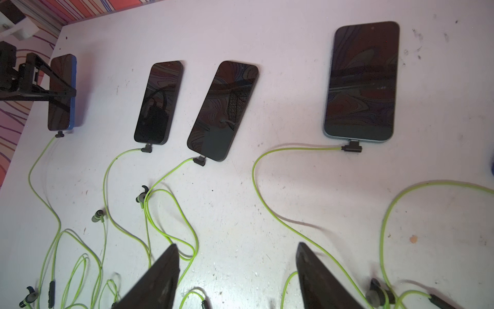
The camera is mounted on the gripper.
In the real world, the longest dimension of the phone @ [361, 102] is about 150 mm.
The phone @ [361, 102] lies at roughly 211 mm from the camera.
